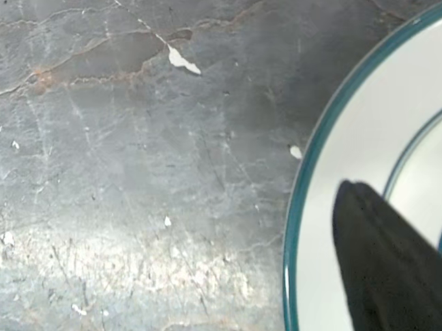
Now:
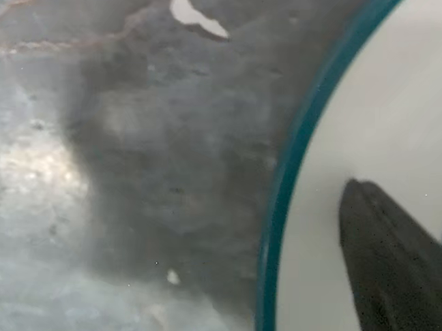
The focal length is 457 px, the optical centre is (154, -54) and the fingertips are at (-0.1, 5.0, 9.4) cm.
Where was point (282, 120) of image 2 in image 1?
[230, 121]
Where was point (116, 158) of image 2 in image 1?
[134, 148]
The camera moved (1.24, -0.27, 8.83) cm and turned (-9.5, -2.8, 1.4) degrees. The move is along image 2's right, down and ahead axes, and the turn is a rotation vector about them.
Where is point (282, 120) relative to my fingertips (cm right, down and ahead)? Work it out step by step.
Match in image 1: (230, 121)
Lens distortion: small, but non-square pixels can throw off triangulation
Estimated depth ≈ 10.3 cm
Right of the camera ≈ 2.9 cm
Down from the camera ≈ 3.7 cm
From the fingertips = (right, down, depth) - fingertips = (2.9, 3.7, 10.3) - (-0.1, 5.0, 9.4) = (3.0, -1.3, 0.9) cm
Between the fingers? maybe
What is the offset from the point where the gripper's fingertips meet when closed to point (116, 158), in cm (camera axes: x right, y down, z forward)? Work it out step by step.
Match in image 1: (134, 148)
Lens distortion: small
Without the rotation = (134, 148) rotated by (9.5, 2.8, -1.4) degrees = (161, 63)
Disparity in y = 63 - 158 = -95 px
Pixels from centre = 63 - (-54) = 117 px
Depth = (focal length * move down - pixels from centre * move ahead) / disparity = (457 * (-0.27) - 117 * 8.83) / (-95) = (-123.39 - 1033.11) / (-95) = -1156.5 / (-95) = 12.2 cm
Right of the camera ≈ -1.0 cm
Down from the camera ≈ 5.3 cm
From the fingertips = (right, down, depth) - fingertips = (-1.0, 5.3, 12.2) - (-0.1, 5.0, 9.4) = (-0.9, 0.3, 2.8) cm
Between the fingers? no
